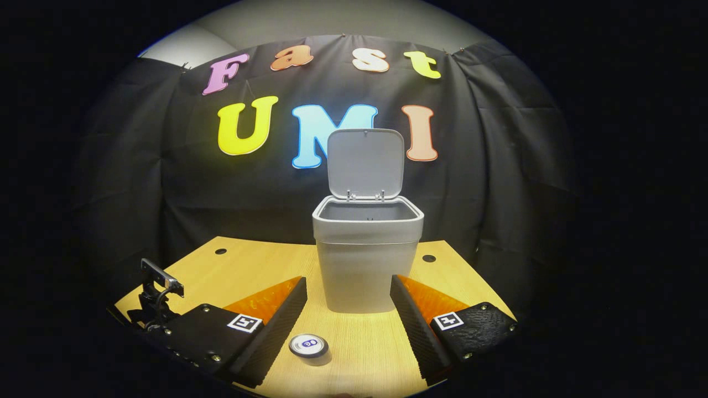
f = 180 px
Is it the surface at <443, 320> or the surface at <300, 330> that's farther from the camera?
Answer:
surface at <300, 330>
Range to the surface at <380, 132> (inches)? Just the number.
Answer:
15.3
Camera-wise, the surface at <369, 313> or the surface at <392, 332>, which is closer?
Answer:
surface at <392, 332>
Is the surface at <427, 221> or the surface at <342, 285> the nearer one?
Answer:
surface at <342, 285>
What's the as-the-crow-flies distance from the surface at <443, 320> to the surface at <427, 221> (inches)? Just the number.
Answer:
30.0
